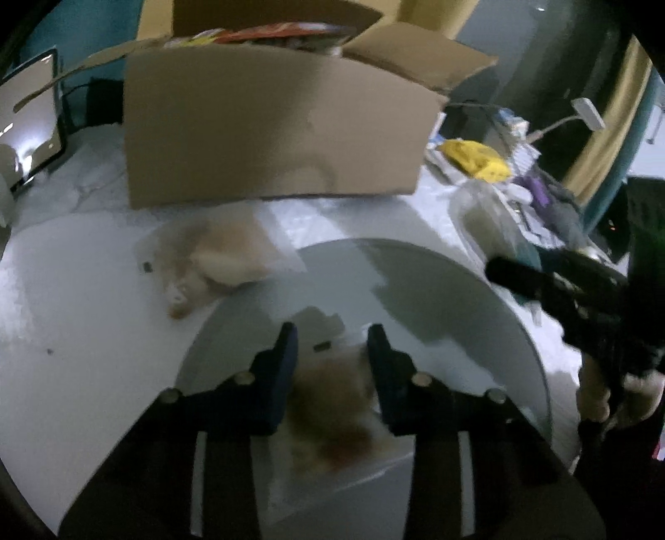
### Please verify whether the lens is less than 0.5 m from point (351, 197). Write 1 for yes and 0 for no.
1

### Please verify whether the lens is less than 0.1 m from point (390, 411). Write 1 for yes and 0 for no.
1

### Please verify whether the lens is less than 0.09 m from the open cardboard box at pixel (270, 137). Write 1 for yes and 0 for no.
0

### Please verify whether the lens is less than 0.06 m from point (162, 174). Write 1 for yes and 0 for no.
0

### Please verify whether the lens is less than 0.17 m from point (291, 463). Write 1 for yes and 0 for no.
1

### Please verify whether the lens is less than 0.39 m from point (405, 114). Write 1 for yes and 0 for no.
1

